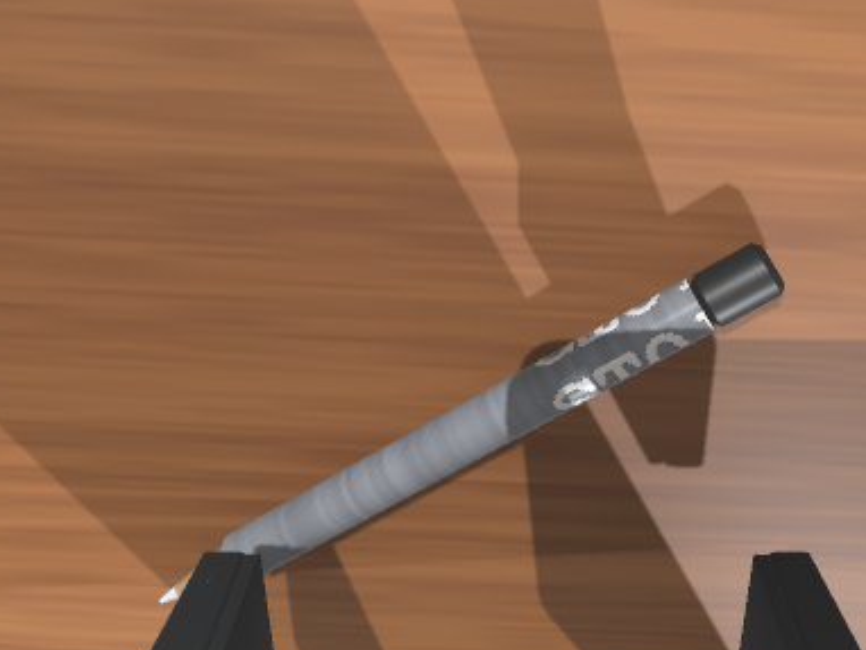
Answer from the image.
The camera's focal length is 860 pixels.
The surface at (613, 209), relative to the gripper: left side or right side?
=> right
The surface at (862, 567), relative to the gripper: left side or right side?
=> right
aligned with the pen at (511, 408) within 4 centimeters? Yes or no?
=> Yes
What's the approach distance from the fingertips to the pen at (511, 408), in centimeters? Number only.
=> 1.1
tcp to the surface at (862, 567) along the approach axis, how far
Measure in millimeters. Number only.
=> 18
